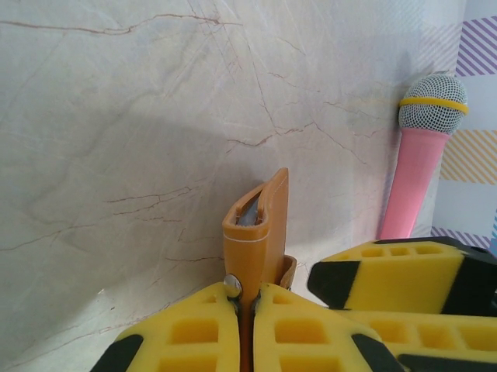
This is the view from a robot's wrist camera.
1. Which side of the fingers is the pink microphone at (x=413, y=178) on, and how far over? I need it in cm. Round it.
15 cm right, more or less.
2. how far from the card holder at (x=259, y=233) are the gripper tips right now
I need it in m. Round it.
My estimate: 0.03 m.
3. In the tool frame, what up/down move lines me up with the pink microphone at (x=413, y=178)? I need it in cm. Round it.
It's 4 cm down in the gripper's frame.
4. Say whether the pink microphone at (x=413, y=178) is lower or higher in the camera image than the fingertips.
In the camera image, the pink microphone at (x=413, y=178) appears higher than the fingertips.
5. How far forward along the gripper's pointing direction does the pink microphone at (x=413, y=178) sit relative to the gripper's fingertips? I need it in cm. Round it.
Roughly 17 cm ahead of the tips.
